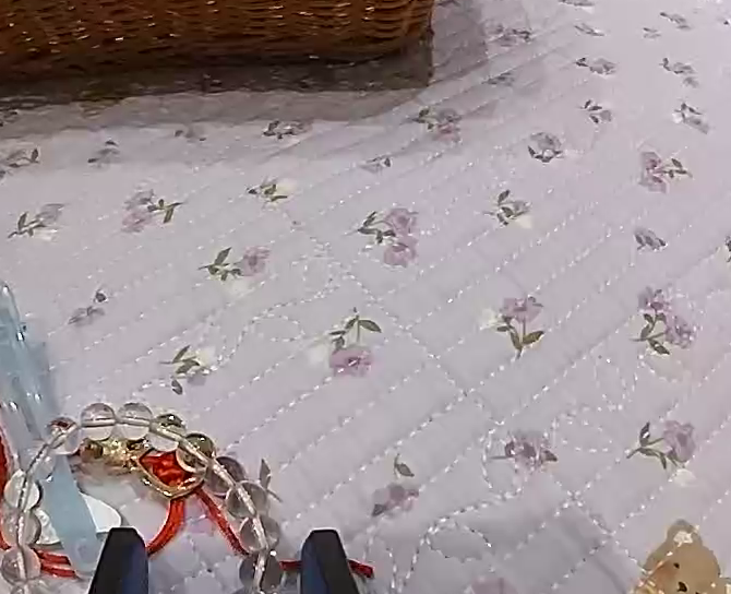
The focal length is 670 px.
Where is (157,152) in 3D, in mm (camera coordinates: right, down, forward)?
(-64, -47, 202)

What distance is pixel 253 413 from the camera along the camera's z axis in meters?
0.14

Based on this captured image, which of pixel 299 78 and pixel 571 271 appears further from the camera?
pixel 299 78

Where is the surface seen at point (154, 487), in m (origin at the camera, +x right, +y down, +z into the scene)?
(-0.042, 0.038, 0.126)

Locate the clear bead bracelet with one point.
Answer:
(141,515)

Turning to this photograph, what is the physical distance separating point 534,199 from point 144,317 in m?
0.11

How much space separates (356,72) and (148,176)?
8.4 centimetres

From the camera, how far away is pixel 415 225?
17.6 cm

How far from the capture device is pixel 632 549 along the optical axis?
117 mm

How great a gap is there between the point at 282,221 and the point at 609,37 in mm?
169

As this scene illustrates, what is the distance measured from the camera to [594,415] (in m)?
0.14

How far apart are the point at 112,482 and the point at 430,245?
0.315 feet

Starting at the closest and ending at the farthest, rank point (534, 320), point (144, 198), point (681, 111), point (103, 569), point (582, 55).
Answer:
point (103, 569) < point (534, 320) < point (144, 198) < point (681, 111) < point (582, 55)

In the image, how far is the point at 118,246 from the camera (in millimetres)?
175

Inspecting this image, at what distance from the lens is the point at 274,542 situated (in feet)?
0.39

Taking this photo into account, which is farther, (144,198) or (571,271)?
(144,198)

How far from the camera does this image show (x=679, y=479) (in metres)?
0.13

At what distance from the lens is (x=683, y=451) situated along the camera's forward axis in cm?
13.2
